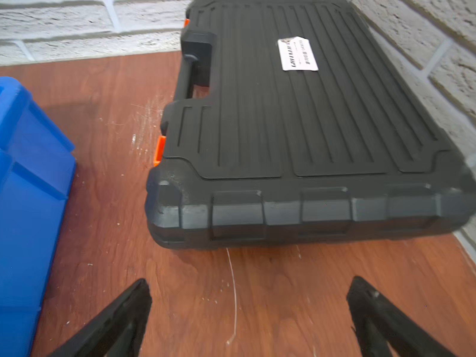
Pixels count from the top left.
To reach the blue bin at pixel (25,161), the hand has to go left.
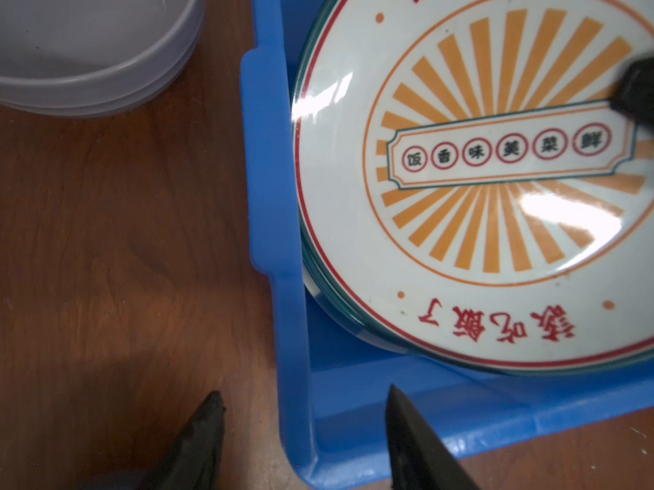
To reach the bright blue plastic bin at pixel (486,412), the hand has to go right.
